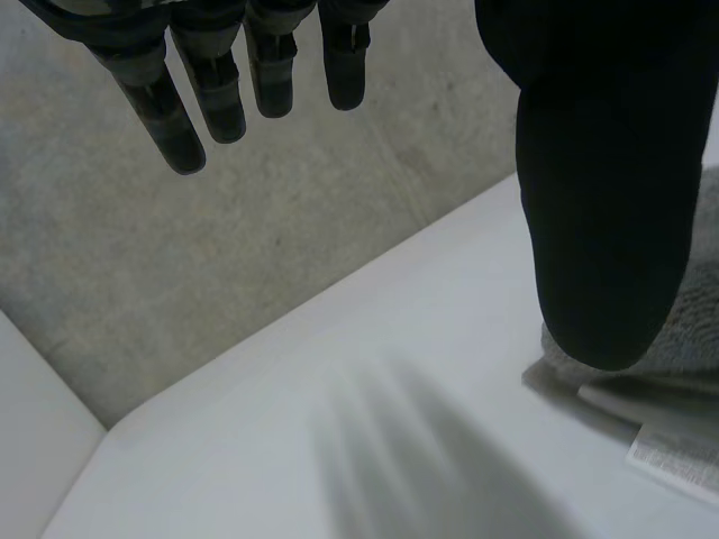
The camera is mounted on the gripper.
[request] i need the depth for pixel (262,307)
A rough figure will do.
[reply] 26 inches
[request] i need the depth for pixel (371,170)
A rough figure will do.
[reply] 26 inches
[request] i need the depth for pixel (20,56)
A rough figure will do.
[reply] 21 inches
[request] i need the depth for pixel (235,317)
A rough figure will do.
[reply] 26 inches
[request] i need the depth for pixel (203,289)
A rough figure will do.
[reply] 25 inches
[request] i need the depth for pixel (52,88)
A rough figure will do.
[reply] 22 inches
